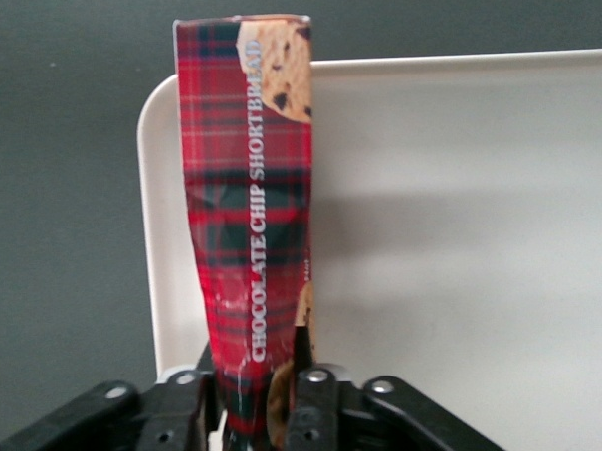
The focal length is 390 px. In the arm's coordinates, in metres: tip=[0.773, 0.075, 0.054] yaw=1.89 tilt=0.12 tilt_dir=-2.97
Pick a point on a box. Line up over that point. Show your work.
Box: pixel (249, 223)
Where the gripper would land: (257, 341)
Error right in the picture ≈ 0.001 m
Error up in the picture ≈ 0.054 m
Picture right, in the arm's axes = (cos(yaw), sin(yaw)) = (cos(1.89), sin(1.89)) = (-0.314, 0.949)
Picture up, in the arm's axes = (-sin(yaw), cos(yaw)) = (-0.949, -0.314)
Move = error right × picture right + error up × picture up = 0.001 × (-0.314, 0.949) + 0.054 × (-0.949, -0.314) = (-0.052, -0.016) m
New position = tip + move = (0.773, 0.075) + (-0.052, -0.016) = (0.721, 0.059) m
Distance to move = √((-0.052)² + (-0.016)²) = 0.054 m
Lined up to begin with (within 0.02 m)? 0.054 ≥ 0.02, so no
